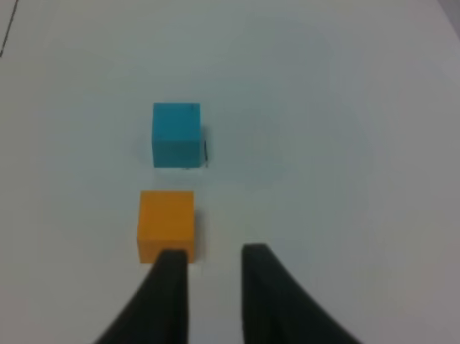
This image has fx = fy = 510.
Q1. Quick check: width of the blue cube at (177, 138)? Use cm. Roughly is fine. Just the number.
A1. 4

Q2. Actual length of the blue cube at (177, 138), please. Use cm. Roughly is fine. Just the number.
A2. 5

